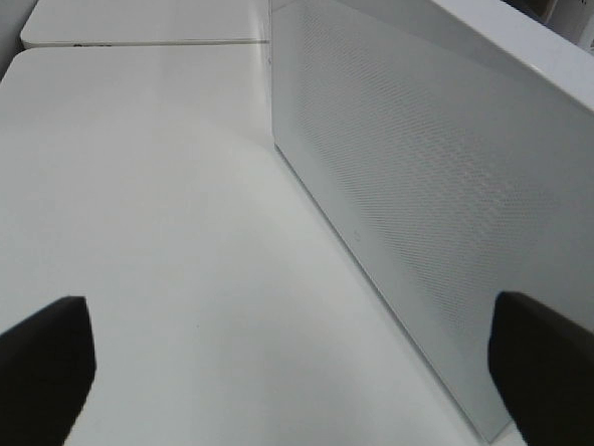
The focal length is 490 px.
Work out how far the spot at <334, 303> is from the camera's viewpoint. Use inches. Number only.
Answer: 15.9
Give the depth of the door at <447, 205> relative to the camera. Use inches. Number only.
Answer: 11.0
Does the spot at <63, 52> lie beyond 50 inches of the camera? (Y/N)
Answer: N
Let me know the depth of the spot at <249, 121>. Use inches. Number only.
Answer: 21.8
